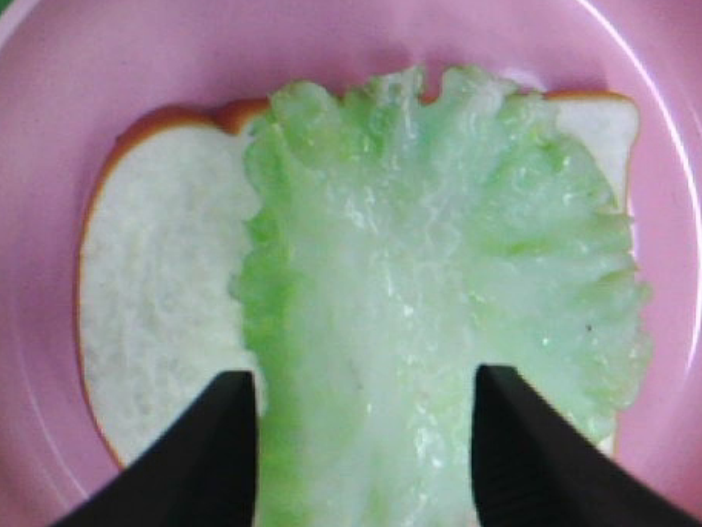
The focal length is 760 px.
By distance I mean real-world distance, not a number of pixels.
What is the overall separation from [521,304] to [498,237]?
17 millimetres

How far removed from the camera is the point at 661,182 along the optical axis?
0.20 metres

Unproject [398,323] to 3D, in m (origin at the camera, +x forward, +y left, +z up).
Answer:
(0.167, -0.010, -0.013)

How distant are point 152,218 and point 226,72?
39mm

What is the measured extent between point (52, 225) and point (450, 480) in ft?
0.35

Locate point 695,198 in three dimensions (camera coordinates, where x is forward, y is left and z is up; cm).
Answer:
(19.9, -9.0, 1.7)

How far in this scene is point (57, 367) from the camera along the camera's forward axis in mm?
176

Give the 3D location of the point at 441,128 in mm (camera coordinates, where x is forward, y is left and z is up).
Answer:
(166, -20, 30)

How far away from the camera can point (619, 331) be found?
0.18 meters

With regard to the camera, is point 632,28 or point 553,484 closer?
point 553,484

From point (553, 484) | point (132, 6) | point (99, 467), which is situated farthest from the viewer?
point (99, 467)

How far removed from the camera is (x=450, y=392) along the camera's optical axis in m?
0.17

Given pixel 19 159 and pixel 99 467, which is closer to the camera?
pixel 19 159

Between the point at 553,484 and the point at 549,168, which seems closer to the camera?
the point at 553,484

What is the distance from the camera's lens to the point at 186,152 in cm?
16.1

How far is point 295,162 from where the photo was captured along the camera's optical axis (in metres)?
0.16

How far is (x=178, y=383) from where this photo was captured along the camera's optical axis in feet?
0.56

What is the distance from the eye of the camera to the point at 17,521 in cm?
16.8

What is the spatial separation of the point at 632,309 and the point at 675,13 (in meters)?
0.07

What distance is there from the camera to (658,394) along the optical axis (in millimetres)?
211

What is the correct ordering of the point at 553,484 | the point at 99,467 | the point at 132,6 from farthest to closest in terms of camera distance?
1. the point at 99,467
2. the point at 132,6
3. the point at 553,484

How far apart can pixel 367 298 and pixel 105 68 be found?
0.08 metres

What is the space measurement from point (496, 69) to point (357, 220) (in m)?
0.06
